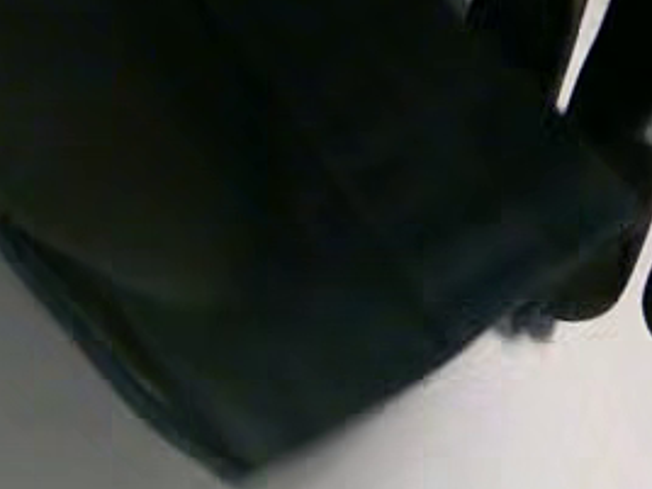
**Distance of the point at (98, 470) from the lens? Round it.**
8 inches

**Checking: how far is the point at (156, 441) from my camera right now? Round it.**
8 inches

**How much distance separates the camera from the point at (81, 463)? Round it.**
8 inches

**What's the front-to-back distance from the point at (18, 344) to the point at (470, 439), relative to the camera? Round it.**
3 inches

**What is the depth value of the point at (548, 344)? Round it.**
13 inches

